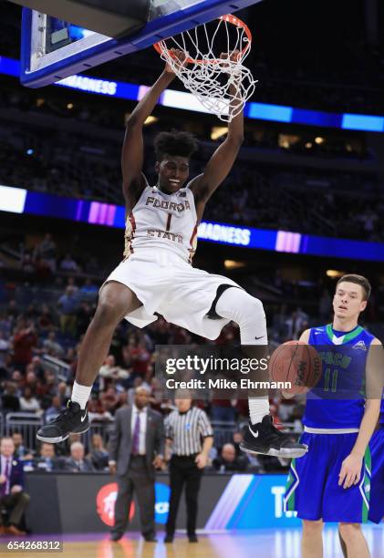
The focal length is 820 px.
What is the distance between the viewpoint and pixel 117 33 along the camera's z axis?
5.08m

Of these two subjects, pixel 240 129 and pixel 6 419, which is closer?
pixel 240 129

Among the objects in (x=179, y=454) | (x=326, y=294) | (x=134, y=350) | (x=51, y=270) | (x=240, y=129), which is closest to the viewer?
(x=240, y=129)

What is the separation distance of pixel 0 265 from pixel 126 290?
20271mm

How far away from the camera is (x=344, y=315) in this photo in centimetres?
649

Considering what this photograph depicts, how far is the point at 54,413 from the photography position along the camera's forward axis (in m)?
14.6

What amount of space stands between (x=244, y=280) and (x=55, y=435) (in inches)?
1033

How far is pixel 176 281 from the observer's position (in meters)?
5.27

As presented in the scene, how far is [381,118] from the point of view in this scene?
29.6 m

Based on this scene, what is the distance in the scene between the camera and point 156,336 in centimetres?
2156

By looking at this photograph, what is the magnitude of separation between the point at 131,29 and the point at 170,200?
1161 millimetres

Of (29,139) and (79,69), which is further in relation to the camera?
(29,139)

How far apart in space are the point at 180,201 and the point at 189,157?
323 mm

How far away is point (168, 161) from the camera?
5547 mm

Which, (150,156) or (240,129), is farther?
(150,156)

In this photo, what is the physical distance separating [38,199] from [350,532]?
18.8 meters

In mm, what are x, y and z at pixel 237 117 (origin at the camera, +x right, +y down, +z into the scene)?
(329, -1167, 5891)

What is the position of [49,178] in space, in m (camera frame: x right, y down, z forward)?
(-4.33, -3.07, 24.89)

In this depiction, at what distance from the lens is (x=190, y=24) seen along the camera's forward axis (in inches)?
189

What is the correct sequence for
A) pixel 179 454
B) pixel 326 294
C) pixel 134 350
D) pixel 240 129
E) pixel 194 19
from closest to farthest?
pixel 194 19
pixel 240 129
pixel 179 454
pixel 134 350
pixel 326 294

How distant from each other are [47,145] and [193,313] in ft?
75.0

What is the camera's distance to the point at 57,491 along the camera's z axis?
12375mm

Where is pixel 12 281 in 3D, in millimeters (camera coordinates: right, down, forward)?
(-5333, 68, 24266)
